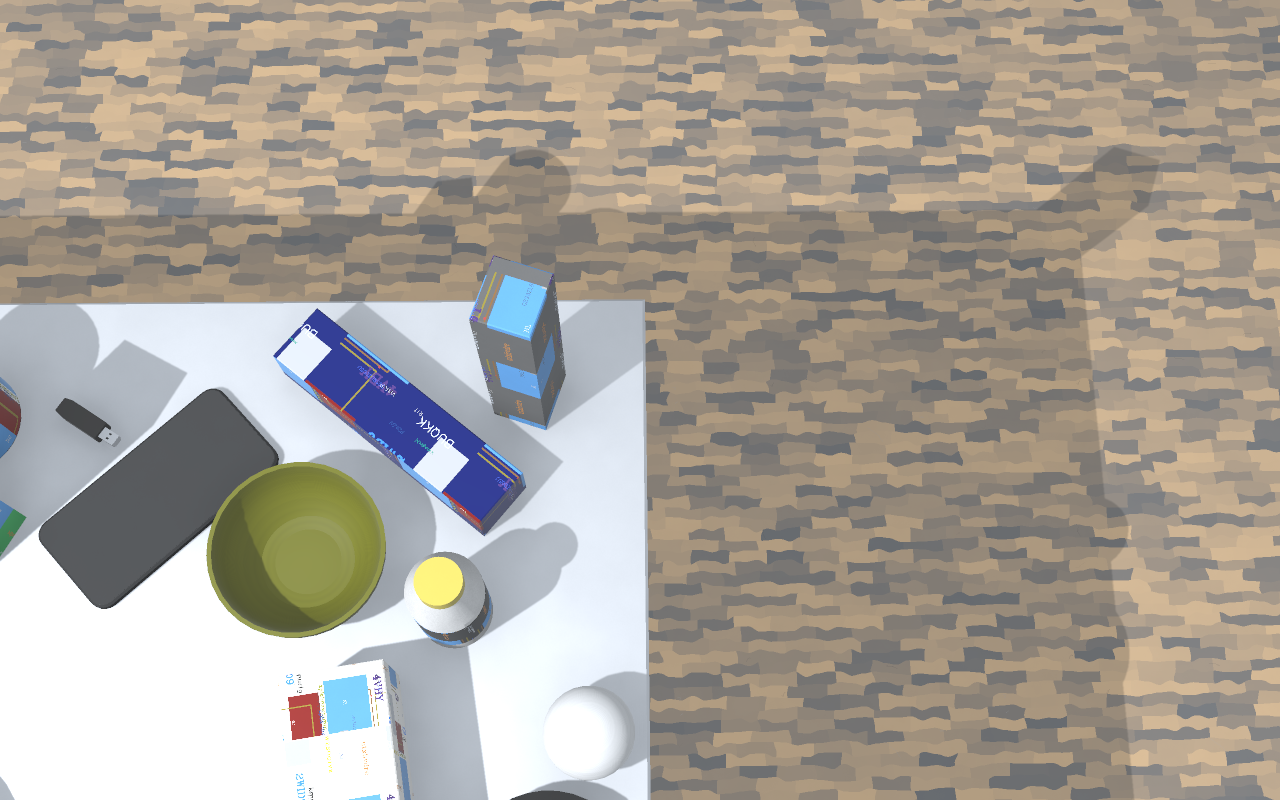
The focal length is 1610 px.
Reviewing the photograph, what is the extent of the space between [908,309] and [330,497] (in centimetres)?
117.3

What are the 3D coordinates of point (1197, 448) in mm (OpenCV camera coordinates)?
(707, 62, 2047)

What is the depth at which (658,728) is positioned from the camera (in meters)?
1.937

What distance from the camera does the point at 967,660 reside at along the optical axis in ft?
6.445

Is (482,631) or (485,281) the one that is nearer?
(485,281)

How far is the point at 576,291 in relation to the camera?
6.901ft

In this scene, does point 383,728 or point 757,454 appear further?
point 757,454

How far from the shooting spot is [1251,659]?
1.967 m

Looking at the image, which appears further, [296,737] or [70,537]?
[70,537]

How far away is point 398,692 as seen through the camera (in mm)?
1048

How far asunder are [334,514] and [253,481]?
61 mm

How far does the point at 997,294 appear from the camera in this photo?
2107mm

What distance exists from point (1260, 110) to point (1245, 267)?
23.4 cm

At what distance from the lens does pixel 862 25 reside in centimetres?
222.3

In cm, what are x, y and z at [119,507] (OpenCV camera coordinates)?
(-35.1, 7.3, 109.0)

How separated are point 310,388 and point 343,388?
27 mm

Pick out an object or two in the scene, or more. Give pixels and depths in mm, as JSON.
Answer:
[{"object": "phone", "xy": [155, 498], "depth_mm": 1092}, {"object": "ball", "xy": [588, 732], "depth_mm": 998}]

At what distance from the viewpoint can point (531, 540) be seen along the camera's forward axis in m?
1.093
